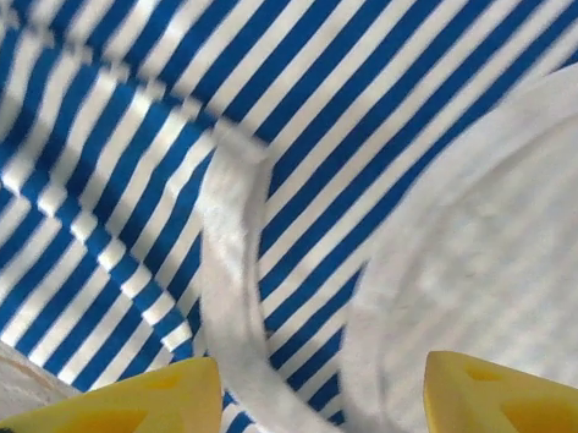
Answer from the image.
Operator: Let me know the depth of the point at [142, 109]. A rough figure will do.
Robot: I'd say 13 centimeters.
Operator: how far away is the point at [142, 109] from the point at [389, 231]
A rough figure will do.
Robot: About 7 centimeters, straight-line.
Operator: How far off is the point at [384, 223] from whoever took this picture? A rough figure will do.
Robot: Roughly 13 centimeters from the viewpoint.
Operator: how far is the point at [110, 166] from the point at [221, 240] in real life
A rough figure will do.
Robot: roughly 4 centimeters
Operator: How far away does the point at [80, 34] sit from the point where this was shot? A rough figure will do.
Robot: It's 12 centimeters away.
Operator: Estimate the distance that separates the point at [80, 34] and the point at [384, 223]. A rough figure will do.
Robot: Roughly 9 centimeters in a straight line.
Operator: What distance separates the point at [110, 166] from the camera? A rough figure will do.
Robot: Around 13 centimeters.
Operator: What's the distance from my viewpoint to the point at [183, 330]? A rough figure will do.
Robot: It's 15 centimeters away.
